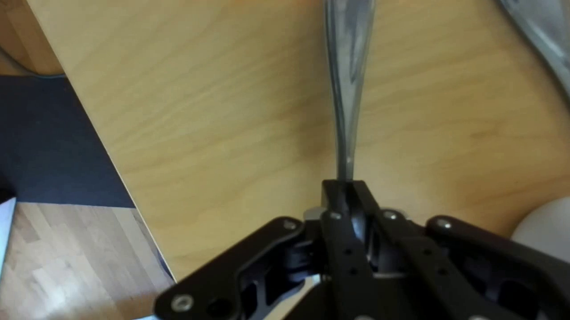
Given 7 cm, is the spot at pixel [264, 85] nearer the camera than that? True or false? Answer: False.
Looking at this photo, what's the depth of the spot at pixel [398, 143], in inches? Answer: Approx. 7.0 in.
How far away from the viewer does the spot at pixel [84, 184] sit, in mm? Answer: Approx. 977 mm.
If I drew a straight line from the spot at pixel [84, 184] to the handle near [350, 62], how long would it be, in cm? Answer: Approx. 104.6 cm.
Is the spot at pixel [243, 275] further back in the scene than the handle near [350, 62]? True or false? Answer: False.
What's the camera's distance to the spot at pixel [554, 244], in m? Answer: Approx. 0.159 m.
